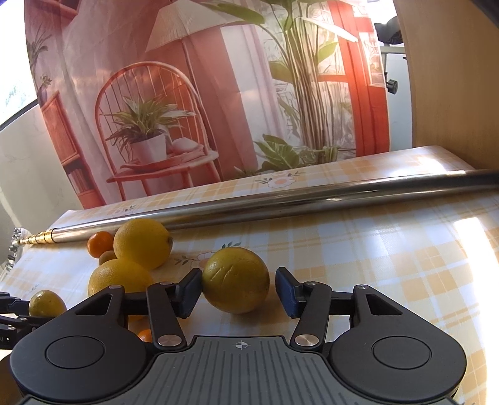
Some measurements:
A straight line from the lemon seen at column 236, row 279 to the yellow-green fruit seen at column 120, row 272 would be 3.8 inches long.
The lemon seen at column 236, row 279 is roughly 1.6 inches across.
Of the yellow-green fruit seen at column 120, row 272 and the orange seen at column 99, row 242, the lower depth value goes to the yellow-green fruit.
